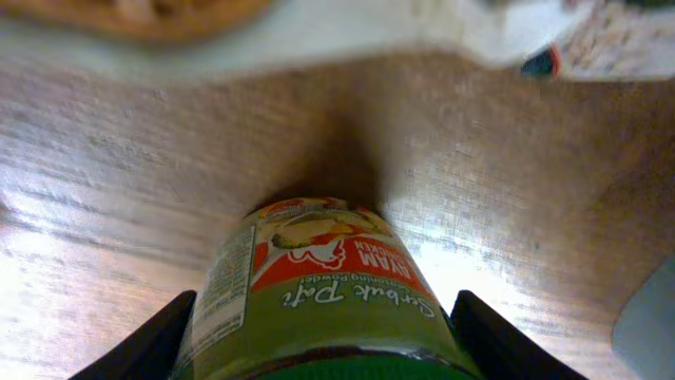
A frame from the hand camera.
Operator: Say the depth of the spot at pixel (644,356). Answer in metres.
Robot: 0.141
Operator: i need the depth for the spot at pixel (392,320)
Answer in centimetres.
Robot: 6.4
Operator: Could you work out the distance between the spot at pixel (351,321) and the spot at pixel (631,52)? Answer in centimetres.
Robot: 8.4
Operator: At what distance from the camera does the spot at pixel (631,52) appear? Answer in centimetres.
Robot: 7.5
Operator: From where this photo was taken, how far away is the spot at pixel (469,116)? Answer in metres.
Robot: 0.106
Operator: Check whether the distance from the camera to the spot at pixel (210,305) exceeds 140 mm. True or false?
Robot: false
